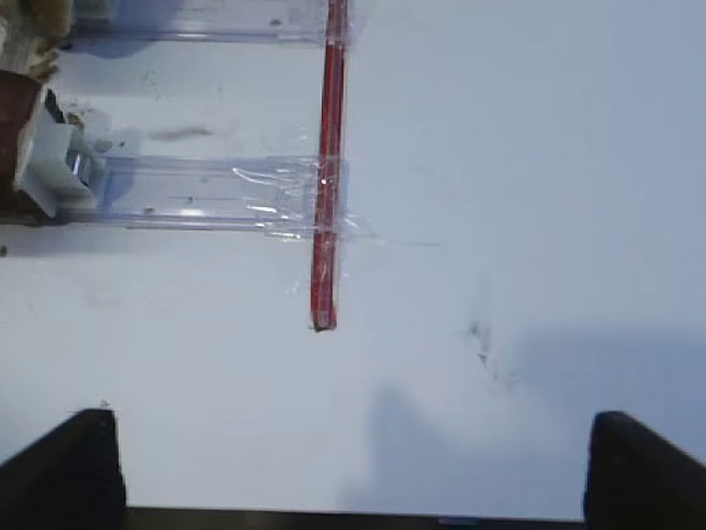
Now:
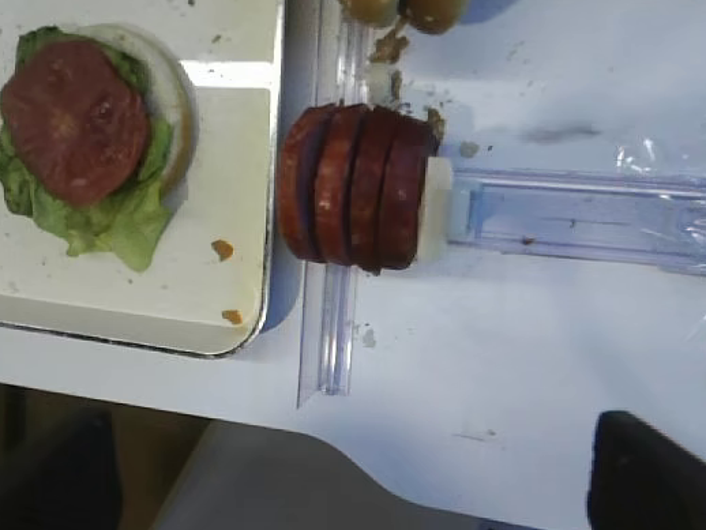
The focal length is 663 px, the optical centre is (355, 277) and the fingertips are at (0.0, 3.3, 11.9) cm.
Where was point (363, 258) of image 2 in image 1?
out of view
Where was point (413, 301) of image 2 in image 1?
[38, 278]
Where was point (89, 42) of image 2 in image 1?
out of view
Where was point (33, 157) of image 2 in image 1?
out of view
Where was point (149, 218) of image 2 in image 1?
out of view
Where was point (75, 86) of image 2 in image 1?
out of view
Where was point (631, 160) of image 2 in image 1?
[237, 152]
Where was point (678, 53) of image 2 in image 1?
[268, 82]
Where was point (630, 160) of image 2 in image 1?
[236, 152]
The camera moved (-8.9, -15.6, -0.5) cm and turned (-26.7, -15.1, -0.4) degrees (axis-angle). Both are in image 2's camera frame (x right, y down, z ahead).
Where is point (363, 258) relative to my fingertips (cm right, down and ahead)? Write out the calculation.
Same point in image 1: out of view, so can't triangulate
Depth: about 26.0 cm
Right of the camera = (x - centre x) * depth / focal length = (363 - 355) * 26.0 / 663 = 0.3 cm
Down from the camera = (y - centre y) * depth / focal length = (258 - 277) * 26.0 / 663 = -0.7 cm
From the fingertips = (right, down, depth) - fingertips = (0.3, -0.7, 26.0) - (0.0, 3.3, 11.9) = (0.3, -4.0, 14.1) cm
Between the fingers? no
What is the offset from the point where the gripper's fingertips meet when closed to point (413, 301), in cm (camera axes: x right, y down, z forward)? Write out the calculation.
Same point in image 1: (38, 278)
Lens distortion: small
Corrected for the turn = (38, 278) rotated by (26.7, 15.1, 0.4) degrees = (214, -43)
Disparity in y = -43 - 301 = -344 px
Pixels from centre = -43 - 277 = -320 px
Depth = (focal length * move down - pixels from centre * move ahead) / disparity = (663 * (-15.6) - (-320) * (-0.5)) / (-344) = (-10342.8 - 160) / (-344) = -10502.8 / (-344) = 30.5 cm
Right of the camera = (x - centre x) * depth / focal length = (413 - 355) * 30.5 / 663 = 2.7 cm
Down from the camera = (y - centre y) * depth / focal length = (301 - 277) * 30.5 / 663 = 1.1 cm
From the fingertips = (right, down, depth) - fingertips = (2.7, 1.1, 30.5) - (0.0, 3.3, 11.9) = (2.7, -2.2, 18.6) cm
Between the fingers? no
